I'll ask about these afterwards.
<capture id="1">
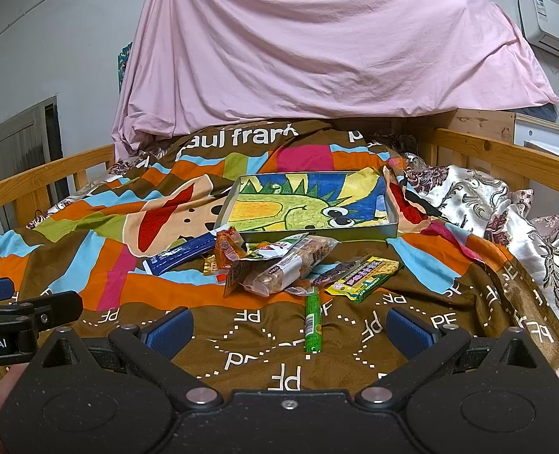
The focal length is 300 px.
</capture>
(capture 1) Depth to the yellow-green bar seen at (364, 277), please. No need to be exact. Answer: About 0.37 m
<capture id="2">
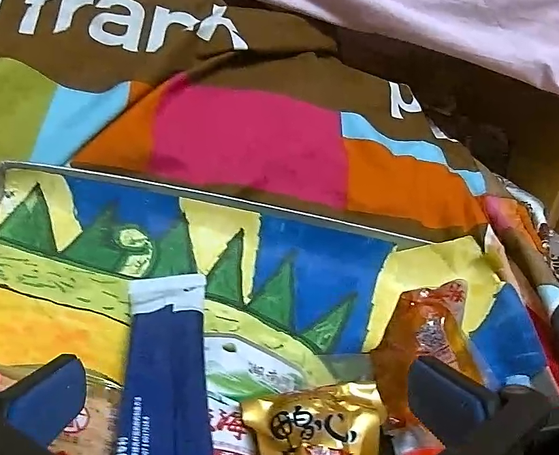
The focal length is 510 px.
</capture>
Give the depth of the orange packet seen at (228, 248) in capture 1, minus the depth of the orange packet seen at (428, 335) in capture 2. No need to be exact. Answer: 0.25 m
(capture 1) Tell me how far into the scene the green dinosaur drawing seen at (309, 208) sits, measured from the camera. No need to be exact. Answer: About 0.65 m
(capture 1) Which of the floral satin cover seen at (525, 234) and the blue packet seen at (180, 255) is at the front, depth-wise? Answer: The floral satin cover
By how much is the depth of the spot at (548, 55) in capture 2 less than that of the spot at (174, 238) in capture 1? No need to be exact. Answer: 0.12 m
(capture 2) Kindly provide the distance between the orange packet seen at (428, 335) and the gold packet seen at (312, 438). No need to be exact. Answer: About 0.07 m
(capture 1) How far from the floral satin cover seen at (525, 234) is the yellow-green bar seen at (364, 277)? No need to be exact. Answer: About 0.24 m
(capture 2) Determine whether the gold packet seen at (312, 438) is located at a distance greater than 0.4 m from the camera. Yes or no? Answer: No
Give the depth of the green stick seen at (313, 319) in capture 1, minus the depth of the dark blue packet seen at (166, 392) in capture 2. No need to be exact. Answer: 0.12 m
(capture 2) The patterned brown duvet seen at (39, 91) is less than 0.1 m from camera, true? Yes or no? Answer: No
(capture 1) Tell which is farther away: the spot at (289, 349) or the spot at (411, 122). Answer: The spot at (411, 122)
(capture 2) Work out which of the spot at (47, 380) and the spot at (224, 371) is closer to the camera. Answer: The spot at (47, 380)
